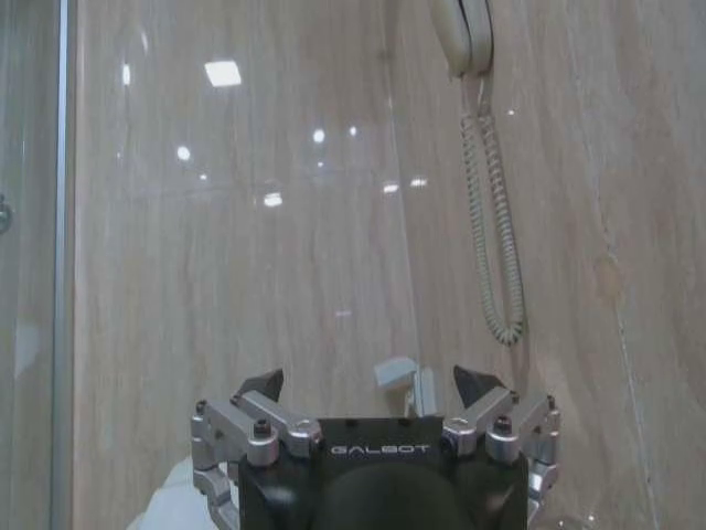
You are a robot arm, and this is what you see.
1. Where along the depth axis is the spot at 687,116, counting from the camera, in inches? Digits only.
9
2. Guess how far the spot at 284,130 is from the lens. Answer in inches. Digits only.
47
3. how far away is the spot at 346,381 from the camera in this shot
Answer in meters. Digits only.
1.11
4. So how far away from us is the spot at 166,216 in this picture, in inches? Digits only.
45
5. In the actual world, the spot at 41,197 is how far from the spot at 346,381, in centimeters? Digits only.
102
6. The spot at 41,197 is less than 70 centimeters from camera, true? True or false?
False.
